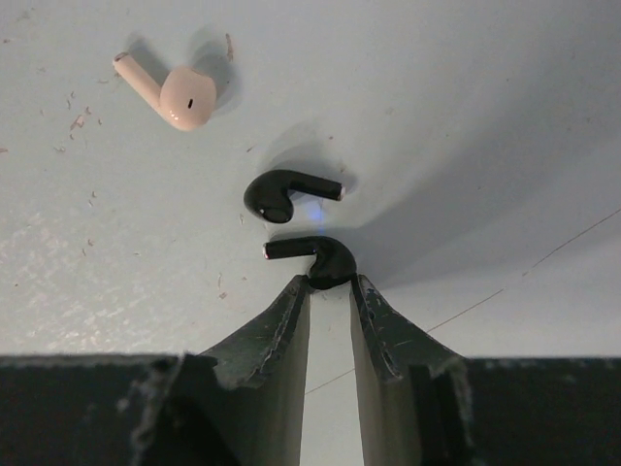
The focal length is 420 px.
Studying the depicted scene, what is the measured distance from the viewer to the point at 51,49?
5.07 inches

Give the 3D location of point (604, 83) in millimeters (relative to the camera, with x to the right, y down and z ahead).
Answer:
(89, -45, 121)

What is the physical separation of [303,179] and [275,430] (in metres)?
0.086

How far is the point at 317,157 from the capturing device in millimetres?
135

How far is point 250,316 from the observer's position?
0.158m

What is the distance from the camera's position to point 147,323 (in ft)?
0.532

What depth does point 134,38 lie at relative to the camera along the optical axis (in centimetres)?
12.6

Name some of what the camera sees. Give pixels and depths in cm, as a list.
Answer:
- cream earbud [174, 92]: 12.0 cm

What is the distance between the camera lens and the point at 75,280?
0.157 metres

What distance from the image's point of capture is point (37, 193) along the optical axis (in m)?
0.146

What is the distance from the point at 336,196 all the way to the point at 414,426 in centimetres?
9.2

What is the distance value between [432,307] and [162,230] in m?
0.100

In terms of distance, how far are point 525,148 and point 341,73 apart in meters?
0.063

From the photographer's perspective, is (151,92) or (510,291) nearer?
(151,92)

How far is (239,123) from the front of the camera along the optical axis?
0.436ft

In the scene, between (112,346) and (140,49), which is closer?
(140,49)

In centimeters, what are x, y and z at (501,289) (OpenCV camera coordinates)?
(6.9, 2.1, 14.7)
